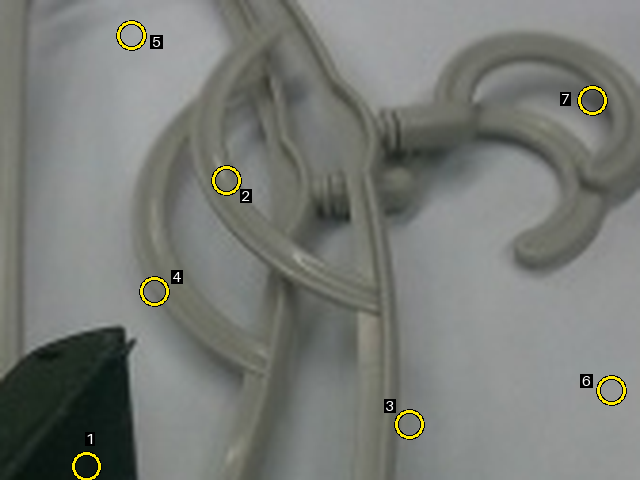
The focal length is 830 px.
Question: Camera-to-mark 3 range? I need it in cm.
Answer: ~19.7 centimetres

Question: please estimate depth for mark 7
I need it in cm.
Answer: ~26.8 centimetres

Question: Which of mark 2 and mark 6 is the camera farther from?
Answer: mark 2

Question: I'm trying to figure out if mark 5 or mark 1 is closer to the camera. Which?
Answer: mark 1

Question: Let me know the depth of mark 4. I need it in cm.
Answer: ~22.5 centimetres

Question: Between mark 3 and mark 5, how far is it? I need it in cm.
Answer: ~19.2 centimetres

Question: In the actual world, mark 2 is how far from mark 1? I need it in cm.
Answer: ~15.3 centimetres

